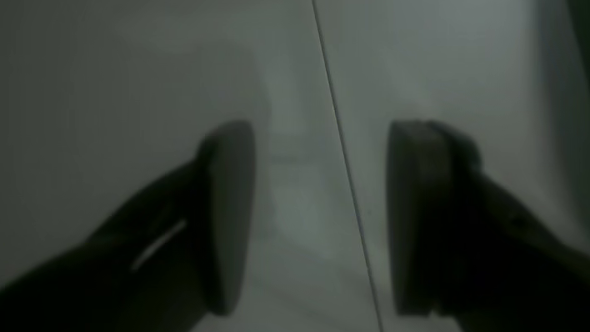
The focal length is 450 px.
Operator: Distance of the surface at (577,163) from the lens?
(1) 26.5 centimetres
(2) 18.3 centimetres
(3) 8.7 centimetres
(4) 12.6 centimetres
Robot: (2)
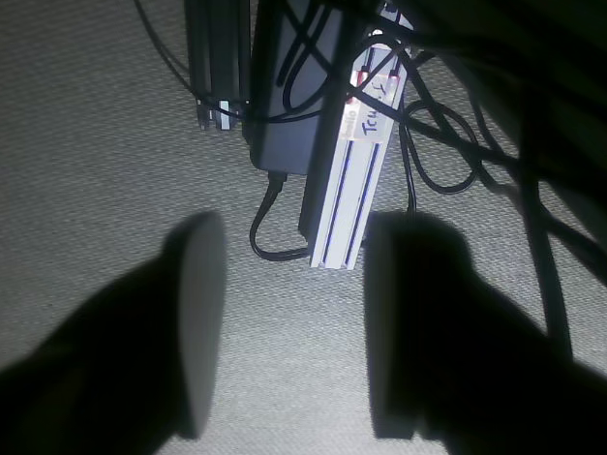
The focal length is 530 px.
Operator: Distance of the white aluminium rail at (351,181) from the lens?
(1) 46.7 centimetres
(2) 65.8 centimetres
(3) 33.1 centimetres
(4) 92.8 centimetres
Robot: (2)
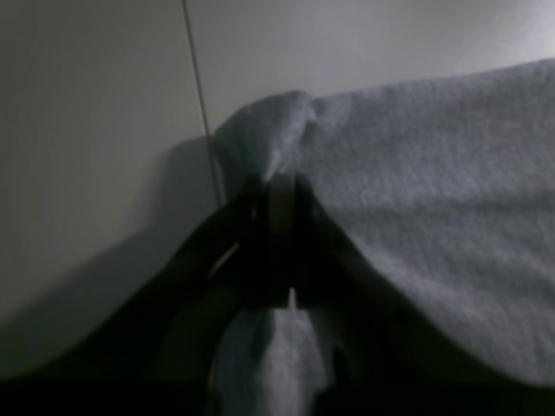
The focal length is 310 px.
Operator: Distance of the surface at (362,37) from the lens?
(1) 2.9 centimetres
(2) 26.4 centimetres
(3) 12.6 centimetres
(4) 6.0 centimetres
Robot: (3)
